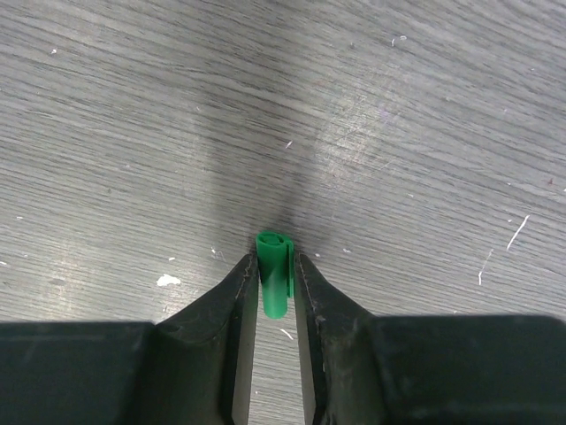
Can you tell me whether pixel <374, 26> or pixel <393, 274> is closer to the camera? Pixel <374, 26>
Relative to the camera, is pixel <184, 262> nearer than pixel <128, 410>? No
Measure pixel <190, 19> to pixel <393, 274>, straight line. Approximately 0.127 m
Along the viewing direction, how far away is pixel <547, 61>? Approximately 0.112 m
Which is the more faraway one, pixel <190, 19> or pixel <98, 224>? Pixel <98, 224>
